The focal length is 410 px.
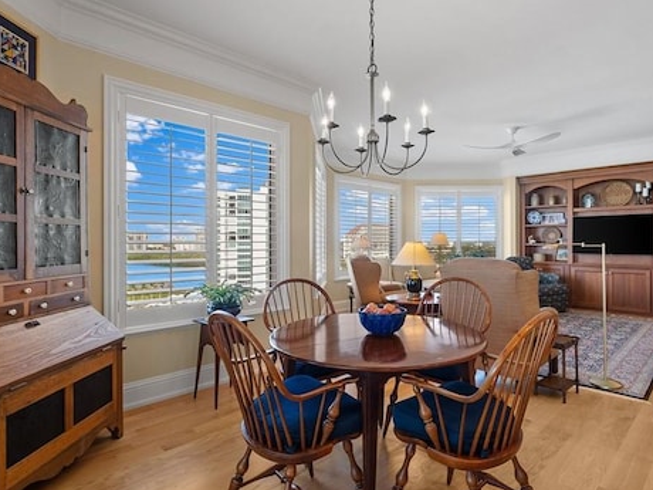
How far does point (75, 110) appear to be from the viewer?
2.61 meters

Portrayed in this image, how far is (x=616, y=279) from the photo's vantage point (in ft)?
20.8

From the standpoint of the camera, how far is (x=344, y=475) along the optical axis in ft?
7.24

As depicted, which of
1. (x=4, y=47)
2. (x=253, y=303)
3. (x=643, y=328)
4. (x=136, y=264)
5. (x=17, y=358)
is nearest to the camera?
(x=17, y=358)

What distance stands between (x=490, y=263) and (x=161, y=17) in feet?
9.75

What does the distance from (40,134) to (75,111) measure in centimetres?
33

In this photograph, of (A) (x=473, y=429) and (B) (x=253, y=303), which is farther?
(B) (x=253, y=303)

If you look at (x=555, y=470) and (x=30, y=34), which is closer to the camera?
(x=555, y=470)

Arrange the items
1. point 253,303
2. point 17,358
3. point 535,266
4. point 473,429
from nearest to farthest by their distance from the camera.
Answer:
point 473,429 → point 17,358 → point 253,303 → point 535,266

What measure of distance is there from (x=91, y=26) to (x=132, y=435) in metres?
2.73

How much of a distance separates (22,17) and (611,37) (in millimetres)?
3980

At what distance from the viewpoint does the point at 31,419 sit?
1.96 metres

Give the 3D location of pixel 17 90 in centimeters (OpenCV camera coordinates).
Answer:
(-154, -78, 217)

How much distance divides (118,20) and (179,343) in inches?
93.9

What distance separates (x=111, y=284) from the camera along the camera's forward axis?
299 cm

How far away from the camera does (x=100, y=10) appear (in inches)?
112

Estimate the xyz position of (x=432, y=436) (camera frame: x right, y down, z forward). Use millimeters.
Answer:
(414, 740, 1544)

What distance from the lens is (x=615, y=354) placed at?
13.5ft

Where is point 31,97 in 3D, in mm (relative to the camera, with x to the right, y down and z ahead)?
(-1537, -777, 2260)

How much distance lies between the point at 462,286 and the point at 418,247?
1.14 meters

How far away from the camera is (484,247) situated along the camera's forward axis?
7887mm

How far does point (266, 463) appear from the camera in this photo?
7.81ft

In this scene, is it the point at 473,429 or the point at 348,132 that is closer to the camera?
the point at 473,429
